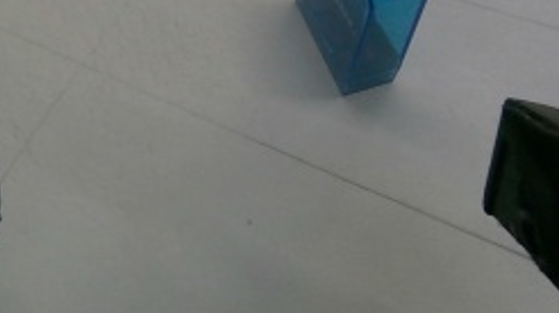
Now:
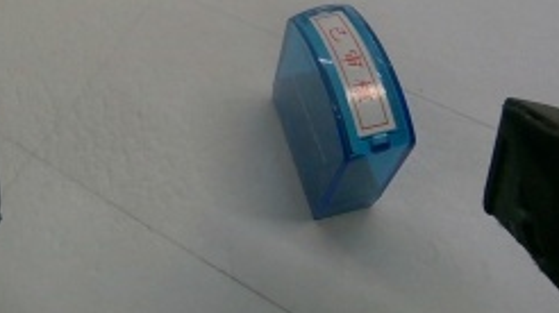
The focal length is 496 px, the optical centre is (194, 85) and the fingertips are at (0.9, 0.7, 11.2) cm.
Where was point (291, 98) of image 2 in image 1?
out of view
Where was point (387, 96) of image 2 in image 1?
out of view
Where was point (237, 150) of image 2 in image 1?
[267, 47]
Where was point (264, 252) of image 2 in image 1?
[300, 126]
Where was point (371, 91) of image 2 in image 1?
out of view
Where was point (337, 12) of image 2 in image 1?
out of view
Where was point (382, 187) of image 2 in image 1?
[402, 53]
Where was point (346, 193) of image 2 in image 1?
[369, 66]
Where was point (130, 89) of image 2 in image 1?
[165, 4]
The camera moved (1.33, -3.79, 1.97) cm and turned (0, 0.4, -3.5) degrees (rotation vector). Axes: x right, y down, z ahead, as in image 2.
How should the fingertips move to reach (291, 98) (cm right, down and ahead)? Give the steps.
Match in image 1: out of view, so can't triangulate
Estimated depth ≈ 16.1 cm
Right of the camera = (x − centre x) × depth / focal length = (291 − 194) × 16.1 / 496 = 3.1 cm
Down from the camera = (y − centre y) × depth / focal length = (98 − 85) × 16.1 / 496 = 0.4 cm
Offset = (right, down, depth) − fingertips = (3.1, 0.4, 16.1) − (0.9, 0.7, 11.2) = (2.2, -0.3, 4.9) cm
Would the fingertips close on that exact spot? no
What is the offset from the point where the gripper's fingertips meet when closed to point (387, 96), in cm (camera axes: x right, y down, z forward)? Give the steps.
Match in image 1: out of view, so can't triangulate
Estimated depth ≈ 12.5 cm
Right of the camera = (x − centre x) × depth / focal length = (387 − 194) × 12.5 / 496 = 4.9 cm
Down from the camera = (y − centre y) × depth / focal length = (96 − 85) × 12.5 / 496 = 0.3 cm
Offset = (right, down, depth) − fingertips = (4.9, 0.3, 12.5) − (0.9, 0.7, 11.2) = (4.0, -0.4, 1.3) cm
Would the fingertips close on that exact spot? maybe
